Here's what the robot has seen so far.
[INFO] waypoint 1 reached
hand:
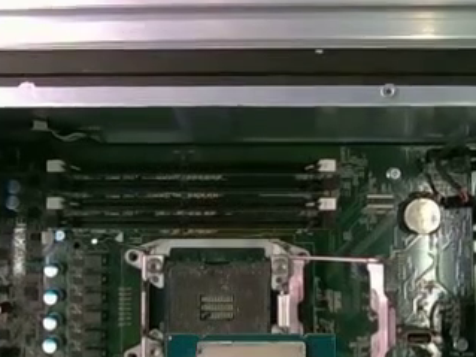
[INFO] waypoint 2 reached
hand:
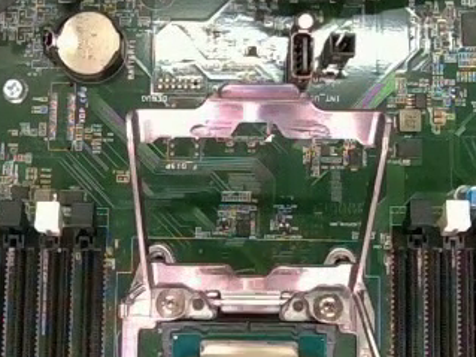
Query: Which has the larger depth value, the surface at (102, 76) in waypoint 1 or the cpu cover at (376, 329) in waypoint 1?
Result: the cpu cover at (376, 329) in waypoint 1
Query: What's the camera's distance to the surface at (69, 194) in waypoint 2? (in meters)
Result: 0.182 metres
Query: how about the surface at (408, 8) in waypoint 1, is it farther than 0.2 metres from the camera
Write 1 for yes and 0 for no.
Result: 1
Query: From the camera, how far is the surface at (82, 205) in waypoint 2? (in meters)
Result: 0.165 metres
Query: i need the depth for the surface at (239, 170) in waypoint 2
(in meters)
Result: 0.184 metres
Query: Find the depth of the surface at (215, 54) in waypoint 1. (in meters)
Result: 0.188 metres
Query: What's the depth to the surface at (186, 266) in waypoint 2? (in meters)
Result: 0.177 metres
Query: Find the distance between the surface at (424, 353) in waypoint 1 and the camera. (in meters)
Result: 0.328 metres
